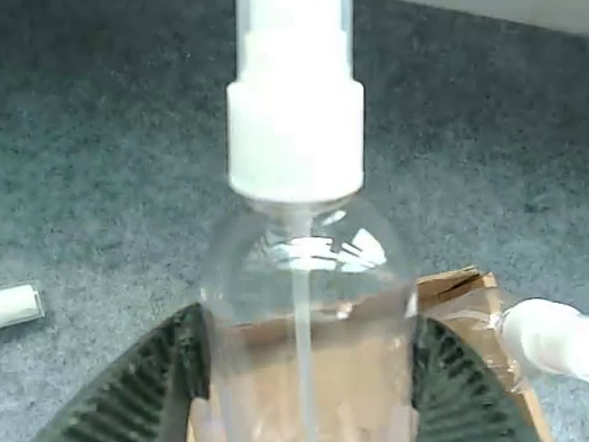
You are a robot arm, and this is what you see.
Input: Which is nearer in depth, the cardboard box at (469, 297) or the spot at (18, 90)?
Options: the cardboard box at (469, 297) | the spot at (18, 90)
Output: the cardboard box at (469, 297)
Input: How far away does the spot at (374, 39) sit from the point where this was shot?
Options: 35cm | 22cm
Output: 35cm
Input: Measure the cardboard box at (469, 297) to the spot at (412, 103), straight line.
Options: 9cm | 14cm
Output: 14cm
Input: camera distance: the spot at (458, 88) less than the spot at (89, 324)?
Options: Yes | No
Output: No
